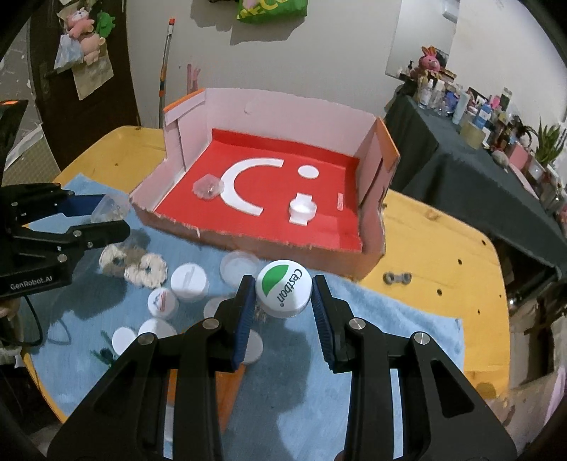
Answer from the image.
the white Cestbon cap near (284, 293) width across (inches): 1.1
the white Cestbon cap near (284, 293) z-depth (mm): 105
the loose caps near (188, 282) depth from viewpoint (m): 0.177
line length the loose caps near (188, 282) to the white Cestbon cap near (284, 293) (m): 0.111
